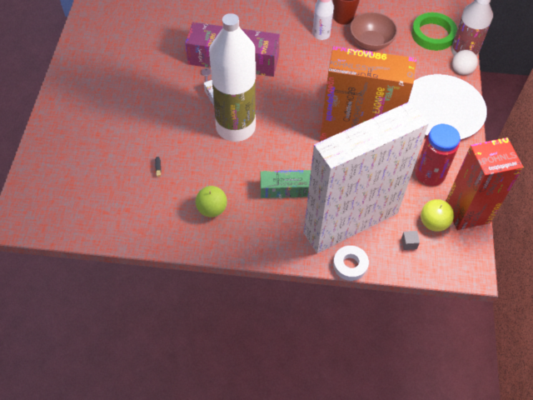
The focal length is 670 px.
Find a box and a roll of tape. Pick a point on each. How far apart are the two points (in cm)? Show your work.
Box: pixel (483, 182), depth ≈ 119.9 cm
Roll of tape: pixel (351, 254), depth ≈ 129.9 cm
Difference in the image plane ≈ 26.3 cm
Depth difference = 129.9 - 119.9 = 10.0 cm
Total distance = √(difference in the image plane² + depth difference²) = √(26.3² + 10.0²) = 28.1 cm
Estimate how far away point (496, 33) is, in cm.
262.2
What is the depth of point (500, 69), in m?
2.783
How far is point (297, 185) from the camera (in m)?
1.352
